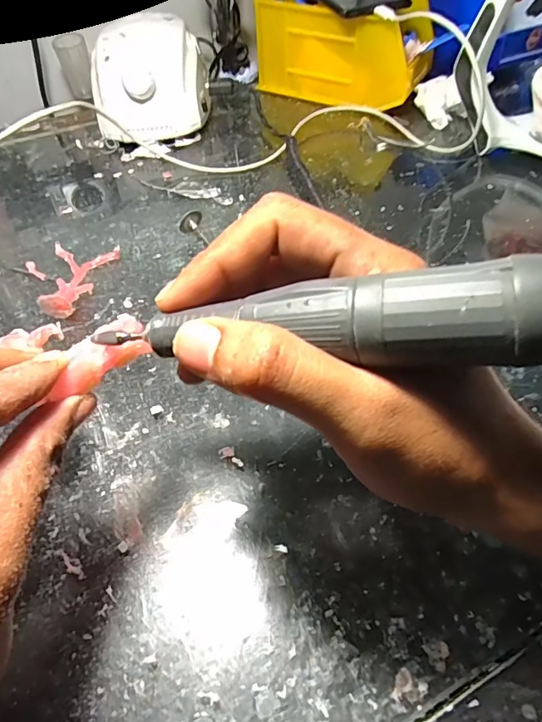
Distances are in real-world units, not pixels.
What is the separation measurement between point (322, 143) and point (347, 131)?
0.038 m

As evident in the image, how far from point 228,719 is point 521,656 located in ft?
0.399

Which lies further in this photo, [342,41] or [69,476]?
[342,41]

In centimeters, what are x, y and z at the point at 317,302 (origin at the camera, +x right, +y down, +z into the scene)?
(1.3, -1.7, 13.7)

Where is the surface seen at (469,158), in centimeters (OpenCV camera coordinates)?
(18.9, -19.3, 45.9)

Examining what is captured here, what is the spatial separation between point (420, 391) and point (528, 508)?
5.6 centimetres

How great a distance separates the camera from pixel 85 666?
199 mm

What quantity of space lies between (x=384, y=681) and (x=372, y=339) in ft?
0.492

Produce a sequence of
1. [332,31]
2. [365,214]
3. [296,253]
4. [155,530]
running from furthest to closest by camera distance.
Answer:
1. [332,31]
2. [365,214]
3. [155,530]
4. [296,253]

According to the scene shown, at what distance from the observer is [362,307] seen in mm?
130

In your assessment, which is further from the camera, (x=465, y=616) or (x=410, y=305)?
(x=465, y=616)

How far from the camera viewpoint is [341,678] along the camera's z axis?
19.5 centimetres

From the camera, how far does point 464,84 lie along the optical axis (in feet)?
1.366

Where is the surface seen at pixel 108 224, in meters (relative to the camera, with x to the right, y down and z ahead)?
(-0.132, -0.111, 0.395)

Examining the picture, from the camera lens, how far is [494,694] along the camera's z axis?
19.2 centimetres

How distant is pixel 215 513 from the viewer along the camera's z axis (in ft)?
0.790

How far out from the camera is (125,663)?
7.87 inches

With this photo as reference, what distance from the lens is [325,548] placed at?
22.8 cm

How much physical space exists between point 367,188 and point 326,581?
0.327 metres

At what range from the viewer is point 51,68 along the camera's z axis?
51.9 cm

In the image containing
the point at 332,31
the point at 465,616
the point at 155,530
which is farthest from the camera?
the point at 332,31

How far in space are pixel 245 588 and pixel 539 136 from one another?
432 millimetres

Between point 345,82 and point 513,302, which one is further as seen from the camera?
point 345,82
